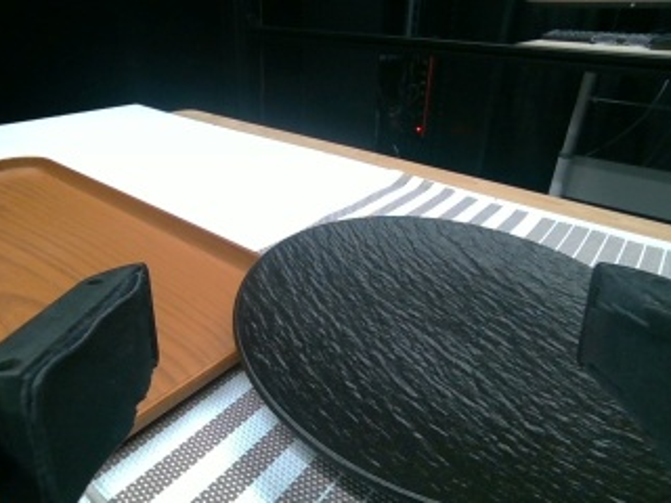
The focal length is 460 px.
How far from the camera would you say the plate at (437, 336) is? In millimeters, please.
about 227 millimeters

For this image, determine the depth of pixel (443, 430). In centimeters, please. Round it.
about 17 centimeters

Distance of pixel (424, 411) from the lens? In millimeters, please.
about 182 millimeters

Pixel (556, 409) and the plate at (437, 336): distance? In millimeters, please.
about 60 millimeters

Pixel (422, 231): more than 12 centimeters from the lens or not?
yes

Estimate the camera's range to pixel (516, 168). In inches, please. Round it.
about 67 inches

